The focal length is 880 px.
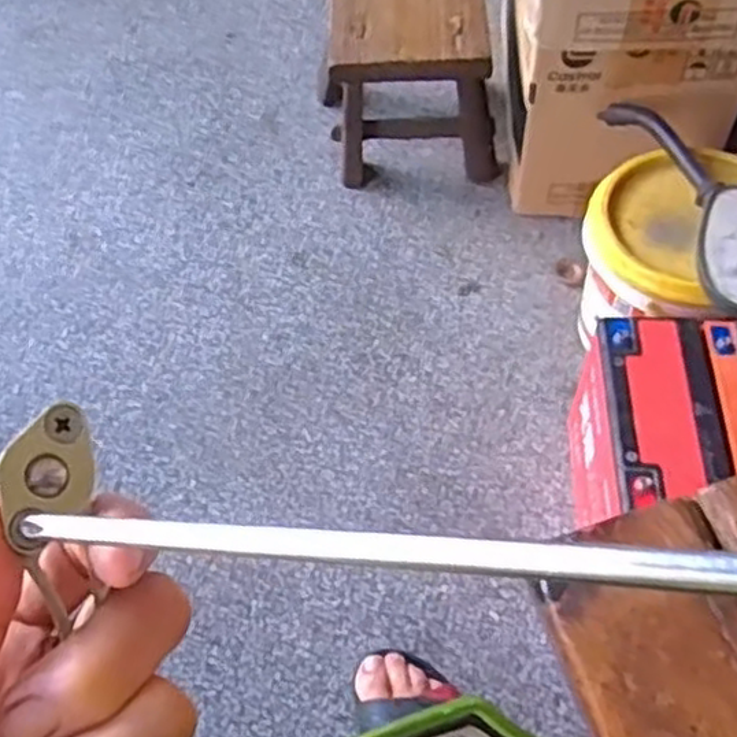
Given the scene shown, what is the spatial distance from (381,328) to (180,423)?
0.237 metres

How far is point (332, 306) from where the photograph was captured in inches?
37.79

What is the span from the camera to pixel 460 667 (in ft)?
2.458

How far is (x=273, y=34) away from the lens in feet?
3.963

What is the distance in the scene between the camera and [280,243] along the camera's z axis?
1.011 m

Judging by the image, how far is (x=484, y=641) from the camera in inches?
29.86

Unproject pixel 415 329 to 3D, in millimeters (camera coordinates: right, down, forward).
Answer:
(48, -42, 940)

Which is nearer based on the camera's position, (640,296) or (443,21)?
(640,296)

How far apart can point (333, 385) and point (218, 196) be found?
0.310m

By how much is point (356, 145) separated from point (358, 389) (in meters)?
0.304

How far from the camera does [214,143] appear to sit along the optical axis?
110.4cm

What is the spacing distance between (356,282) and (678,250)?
0.347m

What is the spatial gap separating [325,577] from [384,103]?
63.6cm

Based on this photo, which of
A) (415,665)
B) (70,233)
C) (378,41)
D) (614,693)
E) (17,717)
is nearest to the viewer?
(17,717)

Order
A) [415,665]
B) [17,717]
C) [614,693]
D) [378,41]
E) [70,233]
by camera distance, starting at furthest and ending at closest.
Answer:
1. [70,233]
2. [378,41]
3. [415,665]
4. [614,693]
5. [17,717]

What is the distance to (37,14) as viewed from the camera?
126.3cm

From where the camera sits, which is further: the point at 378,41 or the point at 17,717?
the point at 378,41

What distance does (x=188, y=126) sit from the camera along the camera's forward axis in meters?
1.122

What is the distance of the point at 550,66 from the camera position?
0.856 m

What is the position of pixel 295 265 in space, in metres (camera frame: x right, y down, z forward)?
(-0.085, -0.118, 0.992)

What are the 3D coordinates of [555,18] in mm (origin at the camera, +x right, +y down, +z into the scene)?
(160, -304, 775)

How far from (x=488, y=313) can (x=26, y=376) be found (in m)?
0.500

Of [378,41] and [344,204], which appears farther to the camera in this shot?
[344,204]
